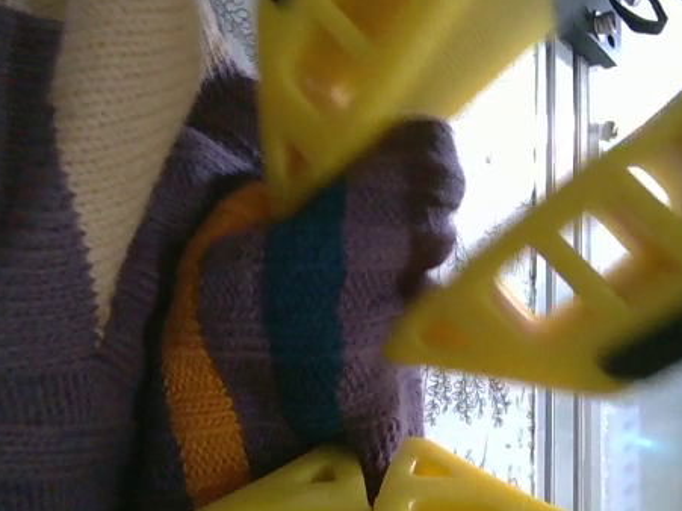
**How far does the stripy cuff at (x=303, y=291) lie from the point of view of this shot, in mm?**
80 millimetres

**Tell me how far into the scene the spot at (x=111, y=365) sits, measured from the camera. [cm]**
7.9 centimetres

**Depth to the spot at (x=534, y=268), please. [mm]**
224 millimetres

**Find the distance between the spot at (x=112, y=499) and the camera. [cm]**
8.4 centimetres

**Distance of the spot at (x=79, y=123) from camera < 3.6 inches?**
yes

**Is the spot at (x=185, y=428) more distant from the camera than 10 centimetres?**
no

